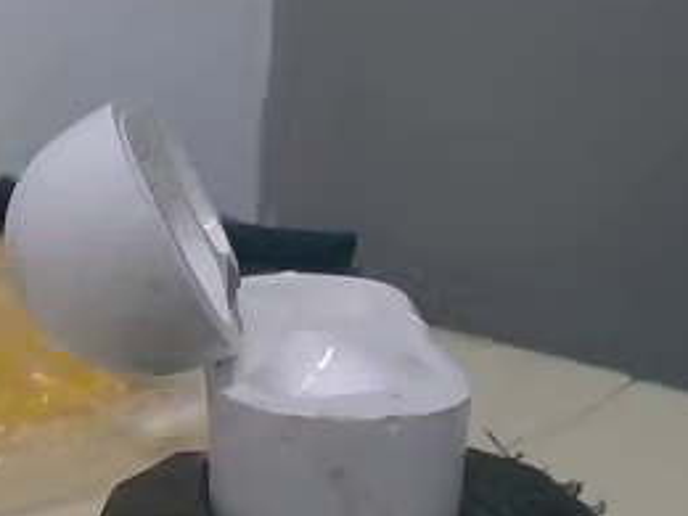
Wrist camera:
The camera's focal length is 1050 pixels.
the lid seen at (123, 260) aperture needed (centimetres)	1.6
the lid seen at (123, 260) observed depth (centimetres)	7.4
